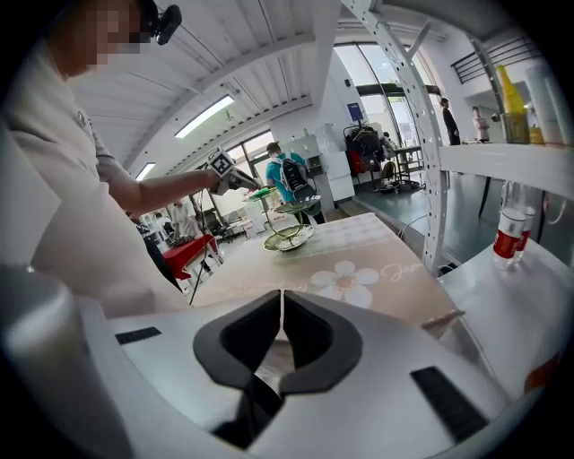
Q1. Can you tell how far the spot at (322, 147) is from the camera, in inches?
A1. 107.9

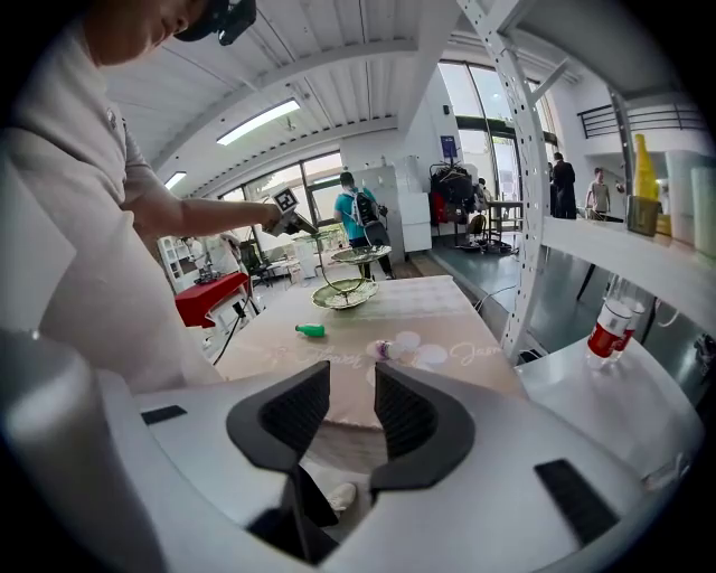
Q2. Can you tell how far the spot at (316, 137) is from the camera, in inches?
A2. 107.3

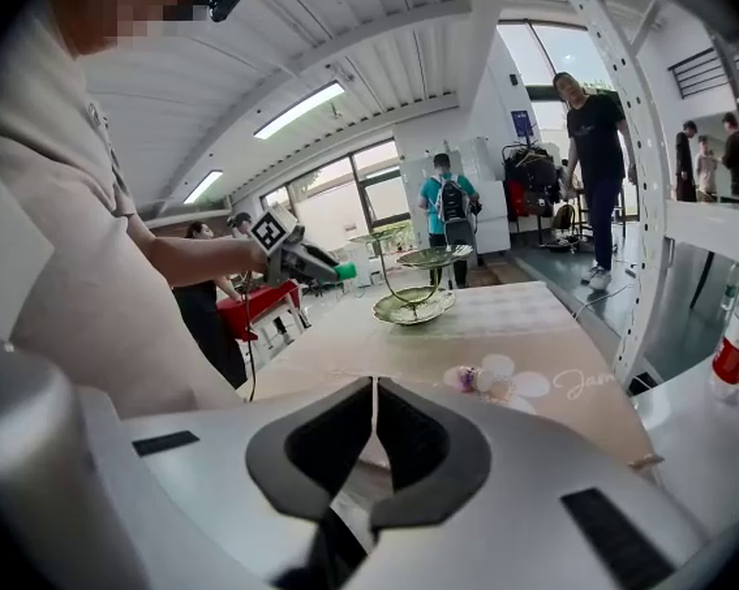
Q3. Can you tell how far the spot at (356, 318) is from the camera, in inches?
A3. 27.3

